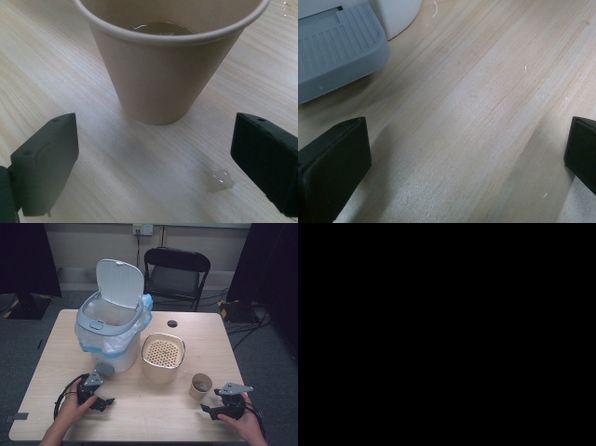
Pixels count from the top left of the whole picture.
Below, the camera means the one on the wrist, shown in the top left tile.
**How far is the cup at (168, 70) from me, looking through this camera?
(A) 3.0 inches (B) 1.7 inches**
A

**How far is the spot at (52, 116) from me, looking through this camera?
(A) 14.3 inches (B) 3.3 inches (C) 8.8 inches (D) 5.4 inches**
D

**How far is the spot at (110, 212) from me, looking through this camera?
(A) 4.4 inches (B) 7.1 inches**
A

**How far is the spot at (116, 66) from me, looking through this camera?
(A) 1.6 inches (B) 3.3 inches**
B

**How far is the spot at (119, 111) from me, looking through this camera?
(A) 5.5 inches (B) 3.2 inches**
A

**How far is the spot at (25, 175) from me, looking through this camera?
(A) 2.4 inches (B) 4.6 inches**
A

